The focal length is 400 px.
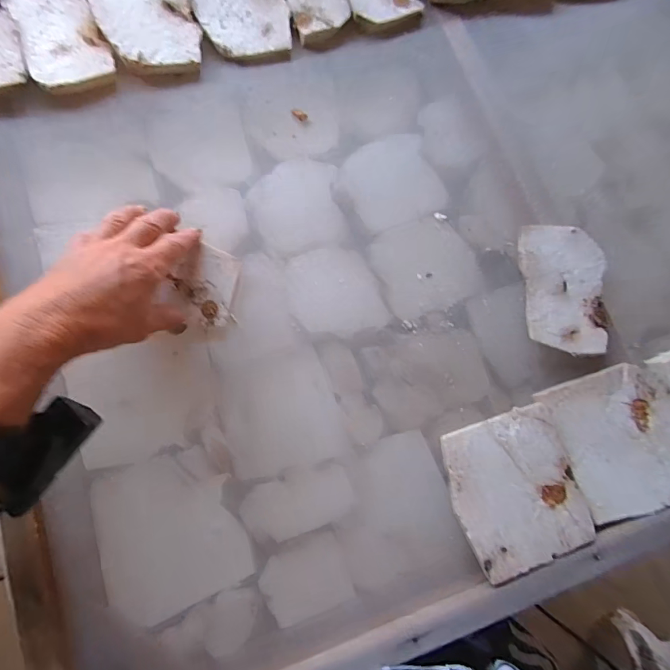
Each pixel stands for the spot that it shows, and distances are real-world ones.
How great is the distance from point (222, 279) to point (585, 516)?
34.8 cm

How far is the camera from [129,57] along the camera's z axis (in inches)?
14.16

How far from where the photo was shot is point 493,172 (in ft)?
1.38

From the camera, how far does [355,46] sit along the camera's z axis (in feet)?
1.39

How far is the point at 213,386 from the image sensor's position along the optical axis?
368 mm

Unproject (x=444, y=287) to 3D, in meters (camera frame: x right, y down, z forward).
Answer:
(0.103, -0.047, 0.403)

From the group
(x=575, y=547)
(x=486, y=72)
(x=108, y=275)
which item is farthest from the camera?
(x=486, y=72)

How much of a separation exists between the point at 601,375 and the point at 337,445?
0.23 m

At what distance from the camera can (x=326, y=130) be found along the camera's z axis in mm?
433

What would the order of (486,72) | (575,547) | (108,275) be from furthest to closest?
1. (486,72)
2. (575,547)
3. (108,275)

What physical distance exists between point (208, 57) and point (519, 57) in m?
0.34

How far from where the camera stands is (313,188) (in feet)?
1.41

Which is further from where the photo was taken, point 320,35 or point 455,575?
point 320,35

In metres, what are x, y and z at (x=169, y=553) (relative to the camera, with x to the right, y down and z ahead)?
(-0.140, 0.182, 0.327)

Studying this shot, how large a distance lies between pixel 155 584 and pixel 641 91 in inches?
29.49

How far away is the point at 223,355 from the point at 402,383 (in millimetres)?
177

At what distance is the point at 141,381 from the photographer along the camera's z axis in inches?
13.72

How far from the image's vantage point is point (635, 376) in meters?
0.37

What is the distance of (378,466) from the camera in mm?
382

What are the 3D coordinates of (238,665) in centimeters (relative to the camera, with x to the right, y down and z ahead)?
(-7.6, 25.3, 30.8)

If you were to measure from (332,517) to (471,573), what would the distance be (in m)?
0.11

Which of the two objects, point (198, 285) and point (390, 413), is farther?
point (390, 413)

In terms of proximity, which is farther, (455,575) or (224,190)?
(224,190)
